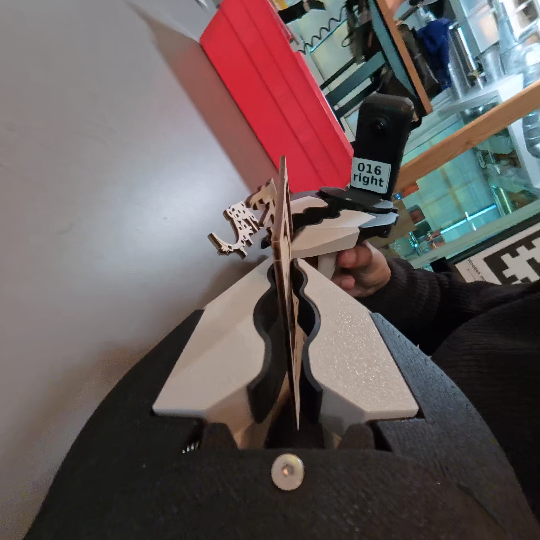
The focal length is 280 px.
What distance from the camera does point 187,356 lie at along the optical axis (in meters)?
0.08

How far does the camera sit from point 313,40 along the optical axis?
327.4 cm

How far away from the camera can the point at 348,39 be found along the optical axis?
6.210ft

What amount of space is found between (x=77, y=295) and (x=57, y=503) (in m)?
0.09

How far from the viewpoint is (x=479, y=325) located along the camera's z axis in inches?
11.61

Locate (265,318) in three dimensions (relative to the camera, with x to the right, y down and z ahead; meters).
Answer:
(-0.001, 0.018, 0.100)

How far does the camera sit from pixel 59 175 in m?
0.14

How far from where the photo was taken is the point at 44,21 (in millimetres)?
190

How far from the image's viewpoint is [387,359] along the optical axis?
0.07m

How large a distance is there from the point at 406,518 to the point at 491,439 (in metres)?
0.03

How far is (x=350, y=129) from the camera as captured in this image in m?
4.29

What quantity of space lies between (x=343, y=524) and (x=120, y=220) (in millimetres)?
164

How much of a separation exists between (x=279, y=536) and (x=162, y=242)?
16.1 centimetres

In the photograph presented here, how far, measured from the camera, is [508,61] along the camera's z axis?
327.9 centimetres

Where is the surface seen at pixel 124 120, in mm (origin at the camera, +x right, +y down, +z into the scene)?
(-97, -100, 204)

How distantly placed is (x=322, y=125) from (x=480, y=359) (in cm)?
34.2

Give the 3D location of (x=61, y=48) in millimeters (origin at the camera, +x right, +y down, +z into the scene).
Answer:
(-126, -134, 189)
